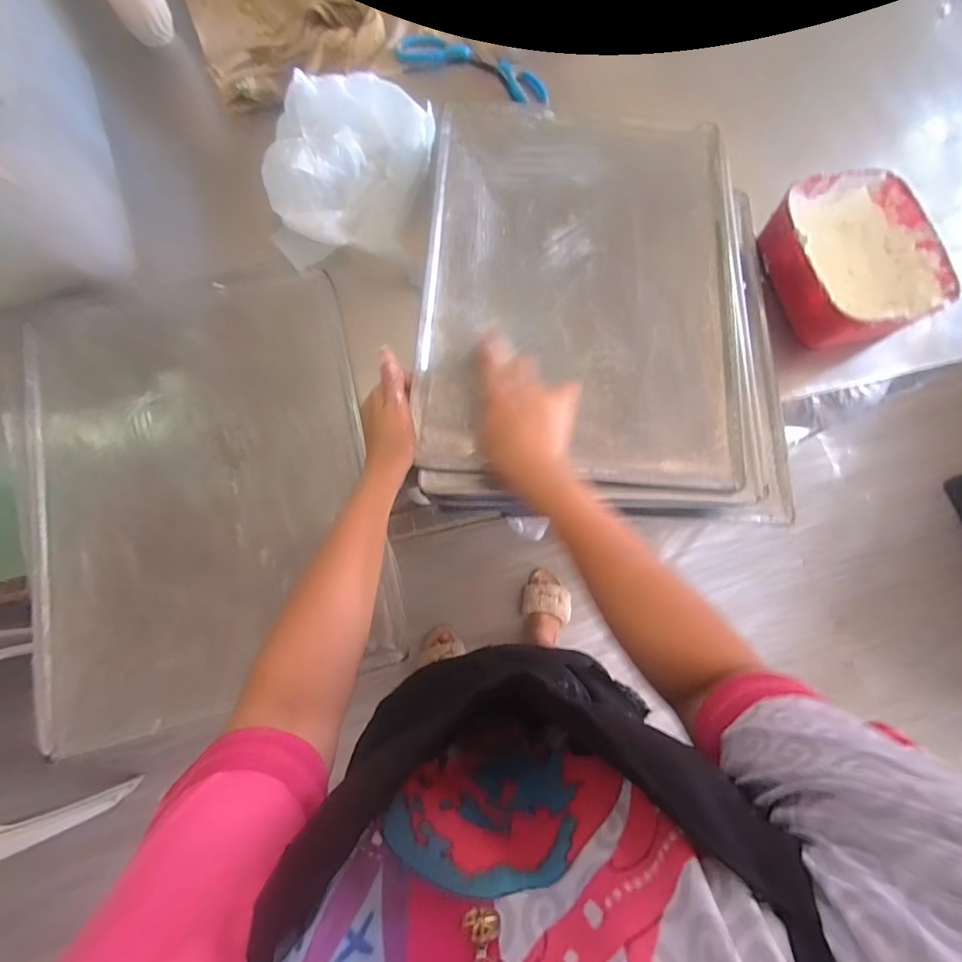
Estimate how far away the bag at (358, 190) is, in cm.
56.2
